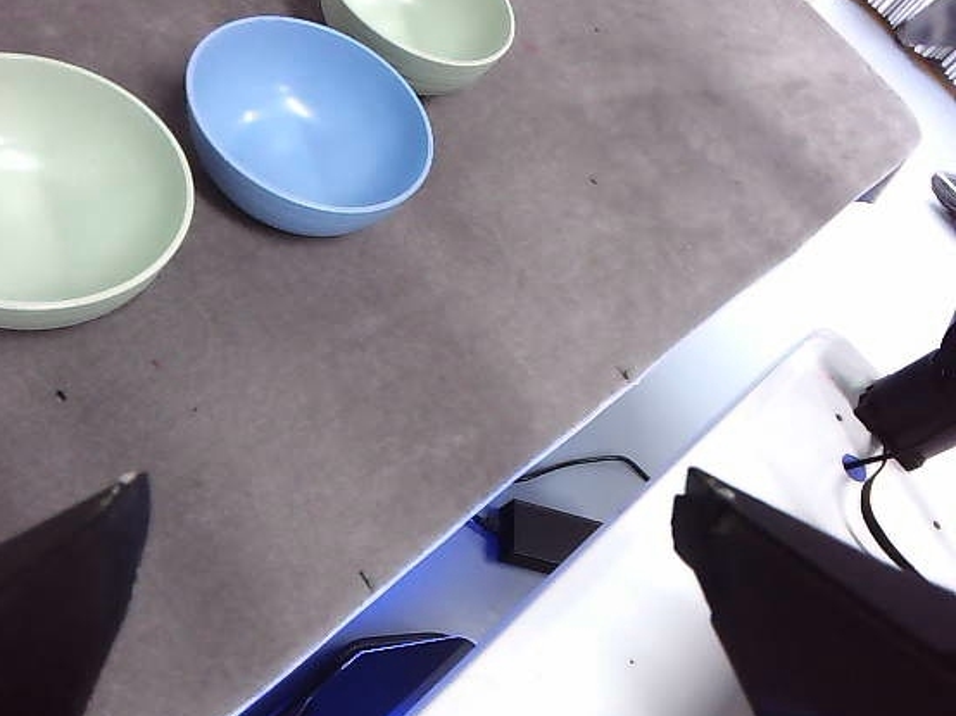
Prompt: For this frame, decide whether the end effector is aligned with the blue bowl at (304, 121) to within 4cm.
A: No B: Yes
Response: A: No

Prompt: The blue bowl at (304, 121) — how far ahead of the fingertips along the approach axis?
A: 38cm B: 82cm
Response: A: 38cm

